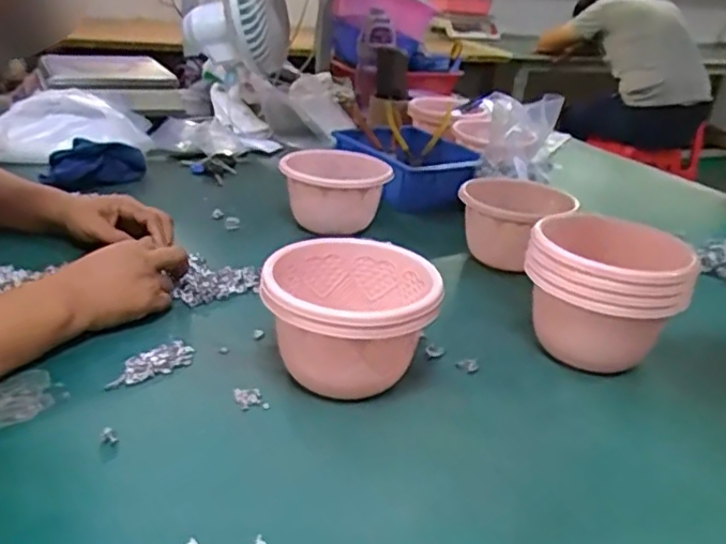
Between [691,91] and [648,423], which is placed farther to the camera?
[691,91]

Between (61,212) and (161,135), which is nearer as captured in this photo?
(61,212)

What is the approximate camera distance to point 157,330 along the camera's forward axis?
0.646 m

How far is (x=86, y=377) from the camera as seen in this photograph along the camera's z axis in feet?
1.850

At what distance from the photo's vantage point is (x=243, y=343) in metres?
0.642

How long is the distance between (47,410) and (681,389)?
55.5 cm

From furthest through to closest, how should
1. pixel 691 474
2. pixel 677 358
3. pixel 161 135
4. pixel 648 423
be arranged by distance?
pixel 161 135
pixel 677 358
pixel 648 423
pixel 691 474

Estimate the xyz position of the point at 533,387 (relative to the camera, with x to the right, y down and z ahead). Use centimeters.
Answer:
(15.7, 10.6, 62.1)

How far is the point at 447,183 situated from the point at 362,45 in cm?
43.0

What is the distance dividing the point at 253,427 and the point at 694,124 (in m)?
2.466

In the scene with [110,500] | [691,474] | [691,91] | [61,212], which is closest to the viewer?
[110,500]

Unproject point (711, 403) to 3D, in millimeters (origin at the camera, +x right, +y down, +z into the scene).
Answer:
(319, 120, 620)

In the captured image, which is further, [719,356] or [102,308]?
[719,356]

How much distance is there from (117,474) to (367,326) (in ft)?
0.681

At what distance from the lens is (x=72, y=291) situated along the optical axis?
60.2 centimetres

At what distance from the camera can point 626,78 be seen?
2511mm

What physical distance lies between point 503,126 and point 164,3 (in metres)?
0.969

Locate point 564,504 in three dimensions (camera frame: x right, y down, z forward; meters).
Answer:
(0.144, 0.166, 0.483)

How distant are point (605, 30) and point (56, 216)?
2.409 m

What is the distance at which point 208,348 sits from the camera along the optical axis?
24.80 inches

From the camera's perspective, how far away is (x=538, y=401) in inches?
23.70

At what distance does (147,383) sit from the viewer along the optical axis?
57.2 cm

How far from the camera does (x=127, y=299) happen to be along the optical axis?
63.4 centimetres
